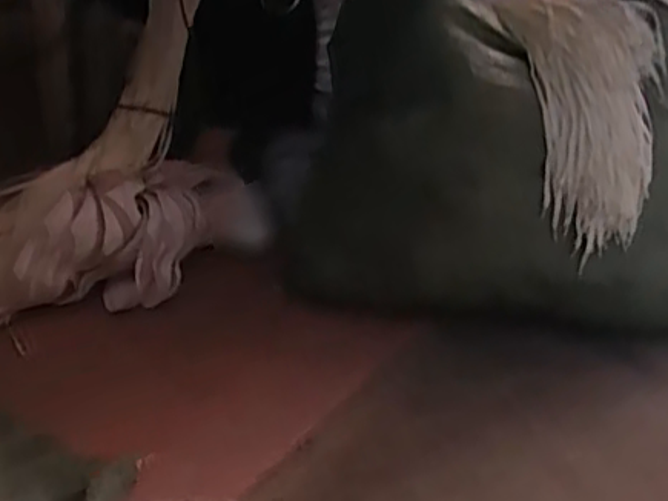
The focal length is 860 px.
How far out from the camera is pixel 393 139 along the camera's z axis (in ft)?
4.297

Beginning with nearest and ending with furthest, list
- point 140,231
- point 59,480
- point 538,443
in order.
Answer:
point 59,480
point 538,443
point 140,231

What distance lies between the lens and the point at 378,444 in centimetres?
118.4

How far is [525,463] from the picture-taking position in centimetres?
118.7

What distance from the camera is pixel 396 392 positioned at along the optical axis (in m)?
1.279

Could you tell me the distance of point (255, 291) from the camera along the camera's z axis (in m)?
1.397

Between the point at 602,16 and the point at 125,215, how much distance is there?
0.824 meters

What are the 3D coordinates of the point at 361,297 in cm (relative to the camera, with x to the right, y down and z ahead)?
(4.4, 7.6, 139.4)

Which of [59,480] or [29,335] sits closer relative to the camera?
[59,480]

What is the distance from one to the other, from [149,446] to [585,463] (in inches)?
24.37

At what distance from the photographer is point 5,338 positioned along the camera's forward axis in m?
1.254

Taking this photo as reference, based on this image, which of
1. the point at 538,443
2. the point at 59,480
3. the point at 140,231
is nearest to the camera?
the point at 59,480

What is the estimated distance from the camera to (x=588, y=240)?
1.347 meters

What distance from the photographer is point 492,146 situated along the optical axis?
51.73 inches

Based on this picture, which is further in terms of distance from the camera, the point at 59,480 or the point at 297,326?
the point at 297,326

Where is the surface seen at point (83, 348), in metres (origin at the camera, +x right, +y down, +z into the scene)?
(-0.390, 0.152, 1.313)

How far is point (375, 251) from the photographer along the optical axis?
1372 millimetres

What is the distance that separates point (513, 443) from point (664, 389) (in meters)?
0.322

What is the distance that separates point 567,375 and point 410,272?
0.290 m

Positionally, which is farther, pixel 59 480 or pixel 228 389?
pixel 228 389

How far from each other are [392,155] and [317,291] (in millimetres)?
251

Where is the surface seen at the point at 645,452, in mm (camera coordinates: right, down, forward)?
(439, 286, 1231)

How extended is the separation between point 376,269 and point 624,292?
0.408 meters
